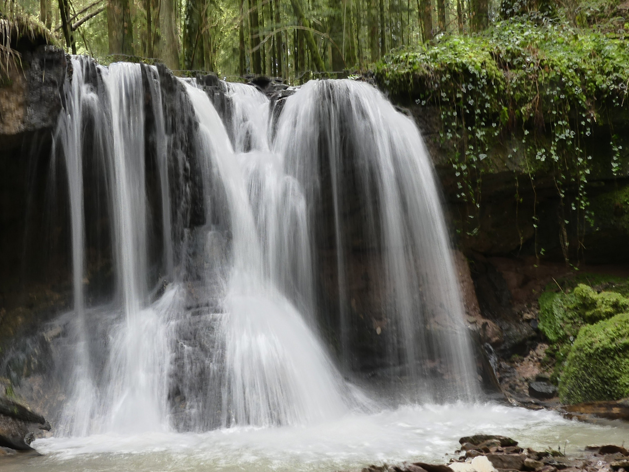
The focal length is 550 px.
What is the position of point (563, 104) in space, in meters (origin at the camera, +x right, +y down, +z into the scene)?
(3.28, -1.73, 7.16)

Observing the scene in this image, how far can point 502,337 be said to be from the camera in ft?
22.7

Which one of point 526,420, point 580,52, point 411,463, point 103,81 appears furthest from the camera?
point 580,52

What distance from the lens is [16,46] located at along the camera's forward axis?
18.9ft

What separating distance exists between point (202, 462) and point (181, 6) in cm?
1540

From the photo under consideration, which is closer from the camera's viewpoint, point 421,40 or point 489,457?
point 489,457

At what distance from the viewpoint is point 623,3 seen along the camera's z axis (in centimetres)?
890

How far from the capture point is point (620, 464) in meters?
3.07

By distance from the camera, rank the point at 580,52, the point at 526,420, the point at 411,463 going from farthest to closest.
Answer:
the point at 580,52, the point at 526,420, the point at 411,463

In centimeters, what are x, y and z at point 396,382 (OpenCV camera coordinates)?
(93, 165, 616)

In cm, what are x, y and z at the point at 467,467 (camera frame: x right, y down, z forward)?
(86, 129, 305)

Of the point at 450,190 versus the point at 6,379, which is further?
the point at 450,190

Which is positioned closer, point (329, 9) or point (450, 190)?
point (450, 190)

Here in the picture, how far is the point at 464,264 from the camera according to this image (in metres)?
7.33

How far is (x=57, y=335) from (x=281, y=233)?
8.82 feet

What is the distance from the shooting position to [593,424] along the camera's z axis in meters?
5.00

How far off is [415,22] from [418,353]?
1733cm

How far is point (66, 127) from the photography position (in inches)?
236

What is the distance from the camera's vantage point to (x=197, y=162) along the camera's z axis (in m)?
6.67

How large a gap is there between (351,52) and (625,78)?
5542mm

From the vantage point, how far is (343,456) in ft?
12.6

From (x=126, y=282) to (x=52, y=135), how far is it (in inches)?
69.3

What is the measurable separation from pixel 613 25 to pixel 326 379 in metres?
7.20
